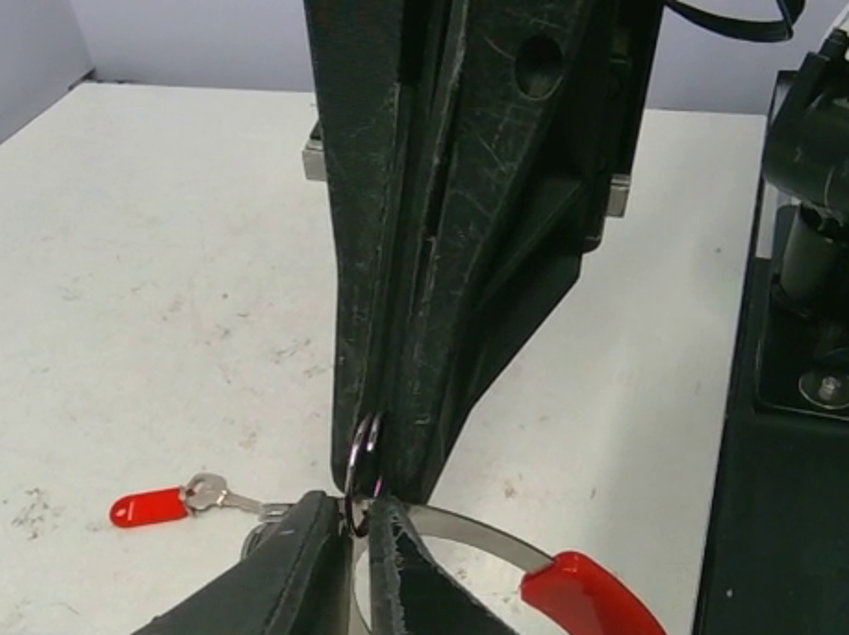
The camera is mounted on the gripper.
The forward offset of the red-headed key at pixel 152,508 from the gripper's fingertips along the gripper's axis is 15.7 centimeters.
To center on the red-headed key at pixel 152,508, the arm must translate left.
